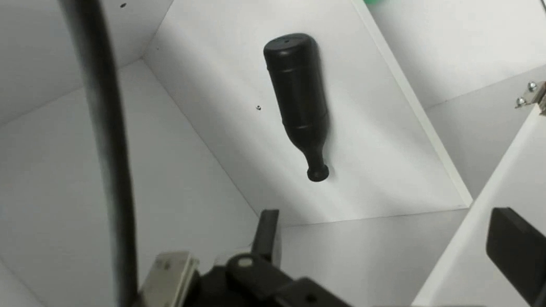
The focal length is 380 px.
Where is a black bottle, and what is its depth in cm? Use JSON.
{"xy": [290, 50], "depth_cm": 24.9}
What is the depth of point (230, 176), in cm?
45.4
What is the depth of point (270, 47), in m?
0.26
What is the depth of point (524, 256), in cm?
13.5
